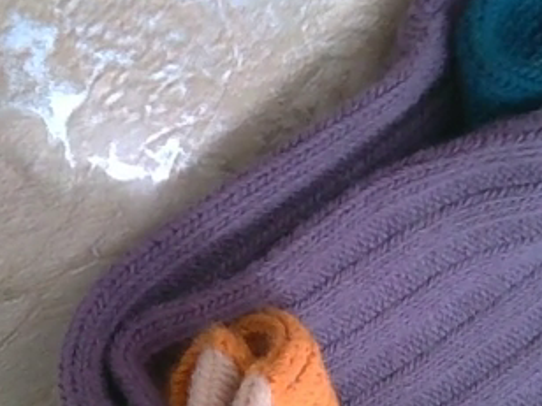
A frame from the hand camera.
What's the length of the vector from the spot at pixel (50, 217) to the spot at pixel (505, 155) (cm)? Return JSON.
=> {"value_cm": 6.2}
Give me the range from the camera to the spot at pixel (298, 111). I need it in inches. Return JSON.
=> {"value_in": 3.9}
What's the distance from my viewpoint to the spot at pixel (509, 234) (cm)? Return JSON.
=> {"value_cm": 11.0}
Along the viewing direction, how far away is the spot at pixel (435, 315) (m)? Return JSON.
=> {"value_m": 0.114}
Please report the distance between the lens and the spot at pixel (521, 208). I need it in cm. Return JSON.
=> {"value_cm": 10.6}
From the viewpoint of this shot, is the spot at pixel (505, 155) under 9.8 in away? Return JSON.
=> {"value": true}
